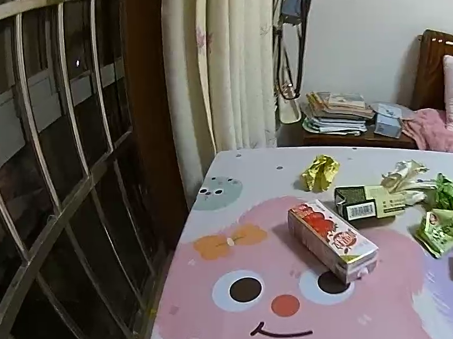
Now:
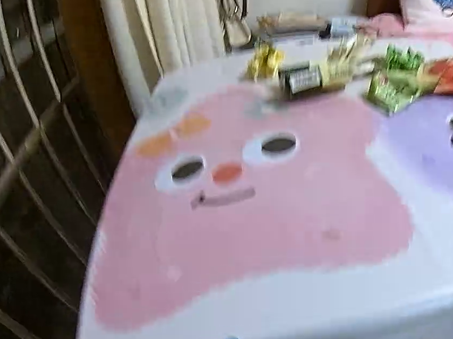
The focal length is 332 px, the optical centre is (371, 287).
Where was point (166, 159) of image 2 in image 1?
[224, 270]
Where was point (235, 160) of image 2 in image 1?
[292, 290]
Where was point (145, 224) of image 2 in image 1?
out of view
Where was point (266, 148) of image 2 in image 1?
[321, 281]
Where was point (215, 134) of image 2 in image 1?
[272, 253]
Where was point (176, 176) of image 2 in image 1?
[233, 291]
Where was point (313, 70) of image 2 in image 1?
[369, 199]
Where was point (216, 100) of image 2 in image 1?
[271, 208]
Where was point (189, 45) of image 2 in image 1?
[243, 123]
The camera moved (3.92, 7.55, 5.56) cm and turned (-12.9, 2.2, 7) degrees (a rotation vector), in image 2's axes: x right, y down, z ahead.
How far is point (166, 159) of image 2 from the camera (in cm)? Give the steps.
In image 1: (224, 270)
Lens distortion: too large to triangulate
Depth by eye ≈ 35.0 cm
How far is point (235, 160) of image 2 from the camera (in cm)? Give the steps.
In image 1: (292, 290)
Lens distortion: too large to triangulate
Depth by eye ≈ 34.7 cm
